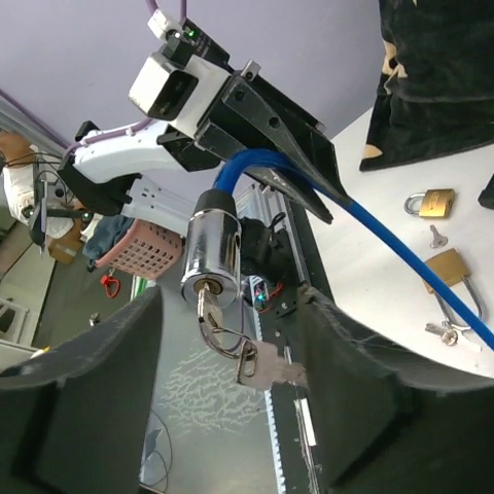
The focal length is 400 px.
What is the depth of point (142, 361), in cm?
11.4
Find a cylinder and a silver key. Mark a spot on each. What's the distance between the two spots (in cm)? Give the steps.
Cylinder: at (211, 265), depth: about 15.6 cm
Silver key: at (439, 241), depth: about 58.7 cm
Offset in the image plane: about 31.0 cm
Depth offset = 58.7 - 15.6 = 43.1 cm
Straight-line distance = sqrt(offset in the image plane^2 + depth offset^2) = sqrt(31.0^2 + 43.1^2) = 53.1 cm
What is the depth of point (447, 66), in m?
0.541
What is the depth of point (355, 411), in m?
0.082
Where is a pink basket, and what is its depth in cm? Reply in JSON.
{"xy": [149, 249], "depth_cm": 105.0}
